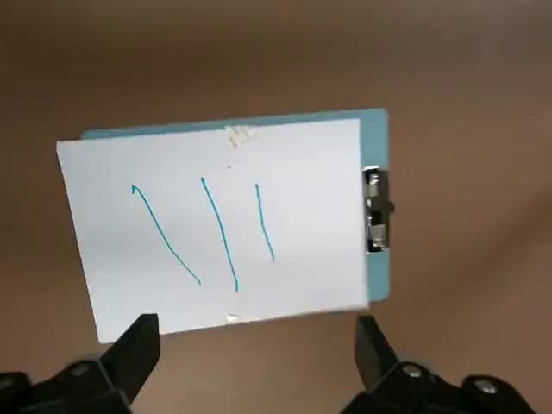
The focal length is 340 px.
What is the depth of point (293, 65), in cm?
33.3
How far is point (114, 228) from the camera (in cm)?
33.4
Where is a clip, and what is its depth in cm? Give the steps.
Position in the image: (375, 210)
Endpoints: (376, 166), (382, 251)
Size in pixels = sqrt((382 - 376)^2 + (251 - 166)^2) = 85 px
Physical size: about 9.8 cm
Depth = focal length * physical size / size in pixels = 340 * 9.8 / 85 = 39.2 cm
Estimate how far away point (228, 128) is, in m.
0.334
